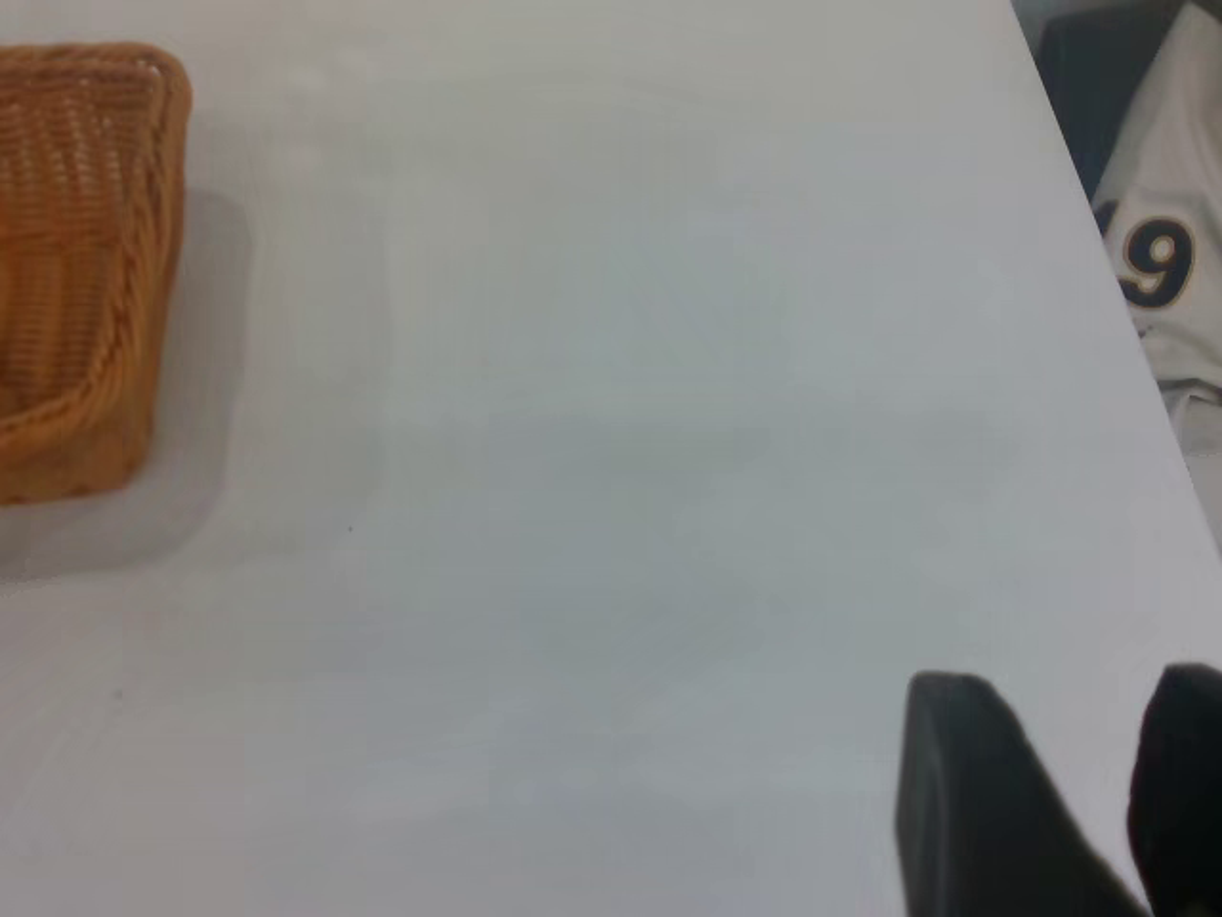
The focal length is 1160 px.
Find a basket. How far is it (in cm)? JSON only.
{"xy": [90, 113], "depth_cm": 50.0}
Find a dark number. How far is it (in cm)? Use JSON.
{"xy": [1159, 243], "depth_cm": 66.1}
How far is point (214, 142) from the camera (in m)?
0.584
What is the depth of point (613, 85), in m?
0.617
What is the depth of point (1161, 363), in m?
0.640
